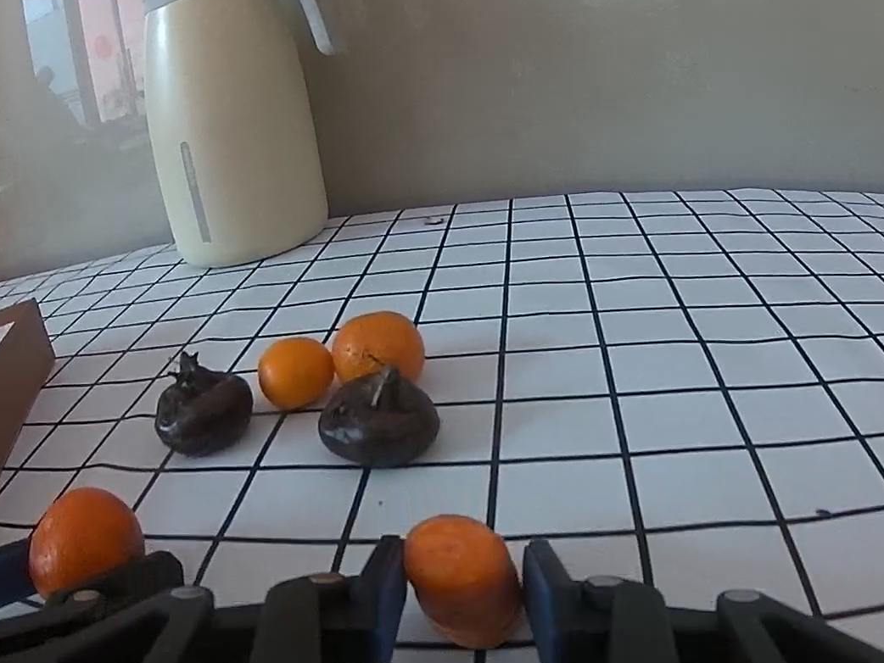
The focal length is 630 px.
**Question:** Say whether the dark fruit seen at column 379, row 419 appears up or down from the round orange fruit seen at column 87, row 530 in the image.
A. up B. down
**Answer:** A

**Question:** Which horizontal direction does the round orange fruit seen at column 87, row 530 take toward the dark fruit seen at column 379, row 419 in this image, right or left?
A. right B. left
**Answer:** A

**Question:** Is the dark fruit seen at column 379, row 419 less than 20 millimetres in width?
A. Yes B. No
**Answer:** B

